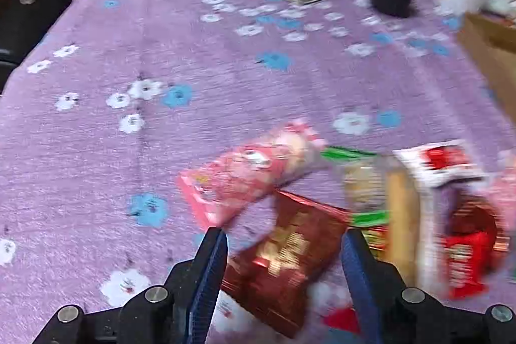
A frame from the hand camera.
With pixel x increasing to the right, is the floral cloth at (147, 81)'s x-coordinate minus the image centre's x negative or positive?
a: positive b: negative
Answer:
b
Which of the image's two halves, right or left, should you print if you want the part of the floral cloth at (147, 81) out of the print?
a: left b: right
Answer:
b
